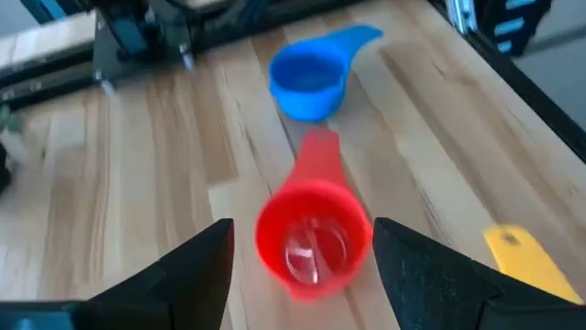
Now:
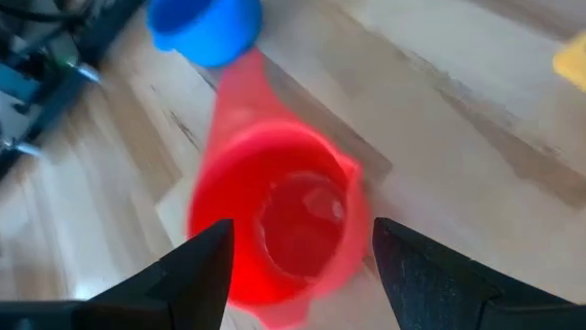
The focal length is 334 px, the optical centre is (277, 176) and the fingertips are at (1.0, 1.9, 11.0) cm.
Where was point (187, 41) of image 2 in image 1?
[291, 99]
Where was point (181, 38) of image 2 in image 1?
[288, 95]
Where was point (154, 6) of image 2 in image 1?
[279, 59]
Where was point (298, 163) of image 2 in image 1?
[334, 215]
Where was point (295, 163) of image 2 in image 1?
[333, 214]
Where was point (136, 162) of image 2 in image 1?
[202, 147]
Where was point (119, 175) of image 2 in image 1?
[184, 149]
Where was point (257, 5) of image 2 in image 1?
[341, 99]
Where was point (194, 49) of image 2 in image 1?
[290, 105]
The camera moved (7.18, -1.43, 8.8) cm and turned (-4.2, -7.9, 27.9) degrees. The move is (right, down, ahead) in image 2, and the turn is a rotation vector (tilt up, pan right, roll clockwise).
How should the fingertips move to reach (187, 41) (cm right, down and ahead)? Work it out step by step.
Same point in image 1: (291, 99)
Lens distortion: small
Corrected for the turn = (291, 99) rotated by (4.2, 7.9, -27.9) degrees = (292, 64)
Shift in x = 292 − 187 = 105 px
Pixels from centre = 292 − 277 = 15 px
Depth = (focal length × move right − pixels from centre × move ahead) / shift = (334 × 7.18 − 15 × 8.8) / 105 = (2398.12 − 132) / 105 = 2266.12 / 105 = 21.6 cm
Right of the camera = (x − centre x) × depth / focal length = (187 − 277) × 21.6 / 334 = -5.8 cm
Down from the camera = (y − centre y) × depth / focal length = (41 − 176) × 21.6 / 334 = -8.7 cm
From the fingertips = (right, down, depth) − fingertips = (-5.8, -8.7, 21.6) − (1.0, 1.9, 11.0) = (-6.8, -10.6, 10.6) cm
Would closing now pinch that exact spot? no
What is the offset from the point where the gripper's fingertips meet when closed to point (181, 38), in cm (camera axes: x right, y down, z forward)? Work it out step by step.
Same point in image 1: (288, 95)
Lens distortion: small
Corrected for the turn = (288, 95) rotated by (4.2, 7.9, -27.9) degrees = (287, 62)
Shift in x = 287 − 181 = 106 px
Pixels from centre = 287 − 277 = 10 px
Depth = (focal length × move right − pixels from centre × move ahead) / shift = (334 × 7.18 − 10 × 8.8) / 106 = (2398.12 − 88) / 106 = 2310.12 / 106 = 21.8 cm
Right of the camera = (x − centre x) × depth / focal length = (181 − 277) × 21.8 / 334 = -6.3 cm
Down from the camera = (y − centre y) × depth / focal length = (38 − 176) × 21.8 / 334 = -9.0 cm
From the fingertips = (right, down, depth) − fingertips = (-6.3, -9.0, 21.8) − (1.0, 1.9, 11.0) = (-7.3, -10.9, 10.8) cm
Would closing now pinch that exact spot? no
